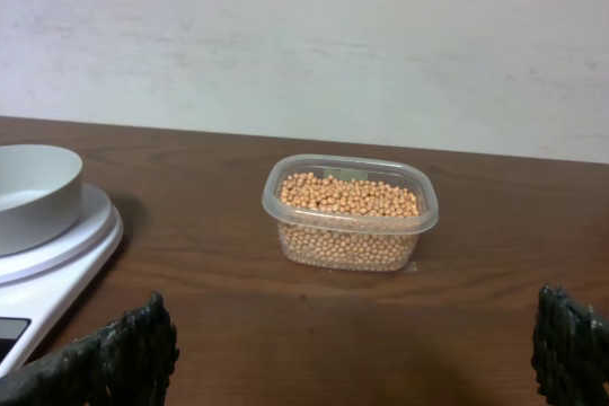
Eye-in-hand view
Prompt: How far away does the scale @ (x=40, y=276) sit from the point where this was shot?
A) 7.0in
B) 11.2in
C) 18.0in
D) 4.4in
Response: B

Prompt: Looking at this frame, should the TCP go left to align with the scale @ (x=40, y=276)?
A) No
B) Yes
Response: B

